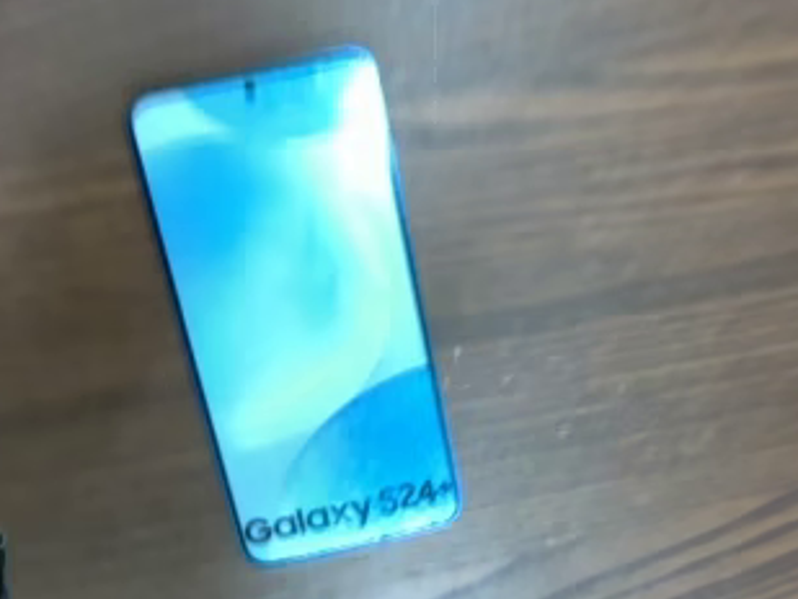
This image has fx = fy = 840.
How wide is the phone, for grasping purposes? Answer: Somewhere near 2.8 inches.
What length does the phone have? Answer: Estimated 6.1 inches.
